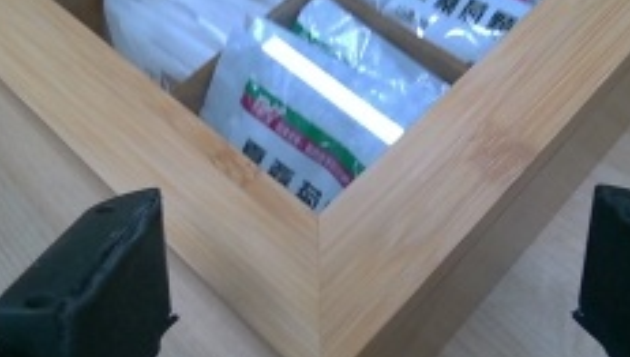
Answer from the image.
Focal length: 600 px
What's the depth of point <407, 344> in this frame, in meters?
About 0.142 m
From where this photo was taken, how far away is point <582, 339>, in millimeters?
About 180 mm
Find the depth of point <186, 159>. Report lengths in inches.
About 5.0 in
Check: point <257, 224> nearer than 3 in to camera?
No
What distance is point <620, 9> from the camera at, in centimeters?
About 13.6 cm
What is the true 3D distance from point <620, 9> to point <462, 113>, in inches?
About 1.9 in
